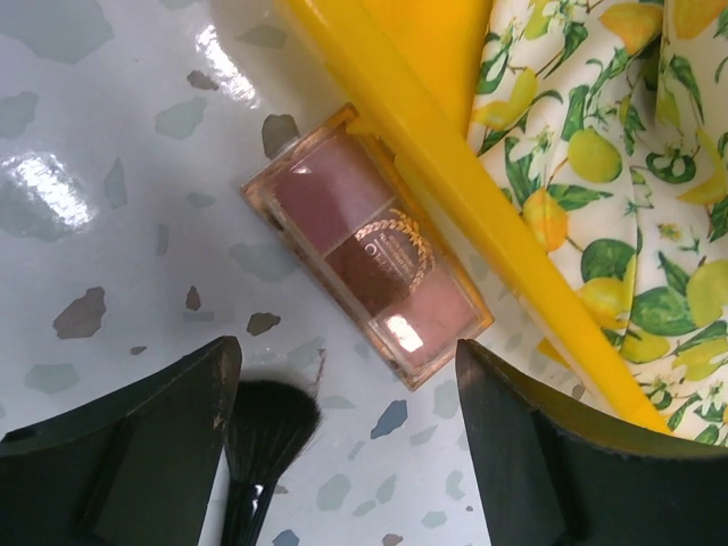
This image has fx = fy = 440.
What depth does the camera see the spot at pixel [681, 270] at? Roughly is fine.
The camera sees the spot at pixel [681, 270] at a depth of 14 cm.
Estimate depth: the spot at pixel [176, 43]. Roughly is fine.
Seen from the camera, the spot at pixel [176, 43] lies at a depth of 13 cm.
Kindly provide the distance between the spot at pixel [514, 429] and the spot at pixel [636, 200]. Roughly is fine.
Between the spot at pixel [514, 429] and the spot at pixel [636, 200], the distance is 10 cm.
